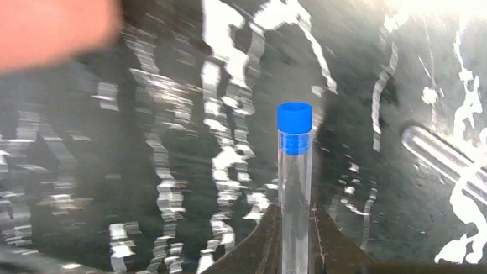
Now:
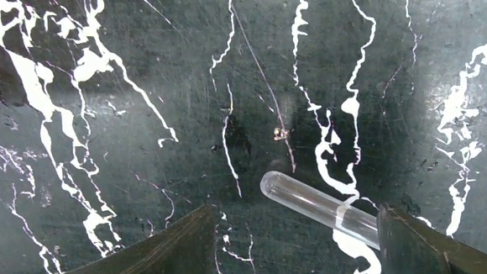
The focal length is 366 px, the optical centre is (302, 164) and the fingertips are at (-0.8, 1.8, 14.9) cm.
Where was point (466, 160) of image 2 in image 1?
out of view
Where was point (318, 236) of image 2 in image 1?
[437, 197]
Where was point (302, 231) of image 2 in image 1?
[423, 190]
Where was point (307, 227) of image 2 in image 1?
[429, 187]
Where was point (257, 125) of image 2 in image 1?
[410, 85]
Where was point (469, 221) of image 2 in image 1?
out of view
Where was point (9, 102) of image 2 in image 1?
[187, 37]
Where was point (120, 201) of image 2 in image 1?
[261, 142]
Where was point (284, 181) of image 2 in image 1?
[423, 138]
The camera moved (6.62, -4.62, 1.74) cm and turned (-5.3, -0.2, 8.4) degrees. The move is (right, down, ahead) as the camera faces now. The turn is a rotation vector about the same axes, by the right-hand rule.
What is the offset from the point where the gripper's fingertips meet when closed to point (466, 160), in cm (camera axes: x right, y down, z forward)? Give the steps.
In image 1: out of view, so can't triangulate
Estimated depth ≈ 15.3 cm
Right of the camera = (x − centre x) × depth ÷ focal length = (466 − 302) × 15.3 ÷ 366 = 6.9 cm
Down from the camera = (y − centre y) × depth ÷ focal length = (160 − 164) × 15.3 ÷ 366 = -0.2 cm
Offset = (right, down, depth) − fingertips = (6.9, -0.2, 15.3) − (-0.8, 1.8, 14.9) = (7.7, -2.0, 0.4) cm
Between the fingers? no
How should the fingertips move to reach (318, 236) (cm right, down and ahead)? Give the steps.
In image 1: (437, 197)
Lens distortion: small
With the camera's turn undone = (437, 197) rotated by (5.3, 0.2, -8.4) degrees = (439, 143)
Disparity in x = 439 − 318 = 121 px
Pixels from centre = 439 − 302 = 137 px
Depth = (focal length × move right − pixels from centre × move ahead) ÷ disparity = (366 × 6.62 − 137 × 1.74) ÷ 121 = (2422.92 − 238.38) ÷ 121 = 2184.54 ÷ 121 = 18.1 cm
Right of the camera = (x − centre x) × depth ÷ focal length = (318 − 302) × 18.1 ÷ 366 = 0.8 cm
Down from the camera = (y − centre y) × depth ÷ focal length = (236 − 164) × 18.1 ÷ 366 = 3.6 cm
Offset = (right, down, depth) − fingertips = (0.8, 3.6, 18.1) − (-0.8, 1.8, 14.9) = (1.6, 1.8, 3.2) cm
Between the fingers? no
